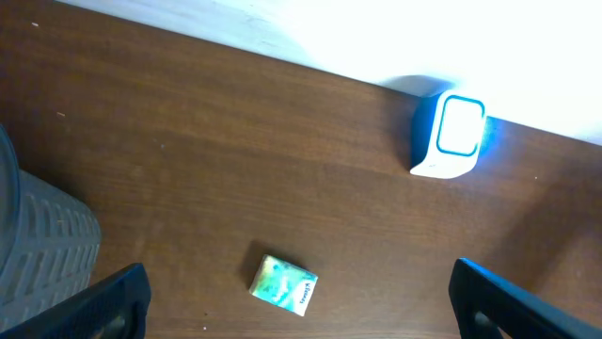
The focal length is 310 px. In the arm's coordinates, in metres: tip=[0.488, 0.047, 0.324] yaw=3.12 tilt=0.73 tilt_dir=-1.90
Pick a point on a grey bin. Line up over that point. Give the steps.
Grey bin: at (42, 246)
Where the gripper would land: (234, 248)
Error right in the image ≈ -0.141 m
Error up in the image ≈ 0.005 m
Image right, in the arm's axes = (cos(yaw), sin(yaw)) = (cos(3.12), sin(3.12)) = (-1.000, 0.022)
Image up, in the arm's axes = (-sin(yaw), cos(yaw)) = (-0.022, -1.000)
Move = error right × image right + error up × image up = -0.141 × (-1.000, 0.022) + 0.005 × (-0.022, -1.000) = (0.141, -0.008) m
Goal = tip + move = (0.488, 0.047) + (0.141, -0.008) = (0.629, 0.039) m
Length of the move = √(0.141² + (-0.008)²) = 0.141 m
Lined up to begin with (within 0.02 m)? 0.141 ≥ 0.02, so no
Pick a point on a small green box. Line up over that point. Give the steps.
Small green box: at (285, 284)
Where the gripper would land: (234, 248)
Error right in the image ≈ 0.065 m
Error up in the image ≈ -0.044 m
Image right, in the arm's axes = (cos(yaw), sin(yaw)) = (cos(3.12), sin(3.12)) = (-1.000, 0.022)
Image up, in the arm's axes = (-sin(yaw), cos(yaw)) = (-0.022, -1.000)
Move = error right × image right + error up × image up = 0.065 × (-1.000, 0.022) + (-0.044) × (-0.022, -1.000) = (-0.064, 0.045) m
Goal = tip + move = (0.488, 0.047) + (-0.064, 0.045) = (0.424, 0.092) m
Length of the move = √((-0.064)² + 0.045²) = 0.078 m
Lined up to begin with (within 0.02 m)? 0.078 ≥ 0.02, so no
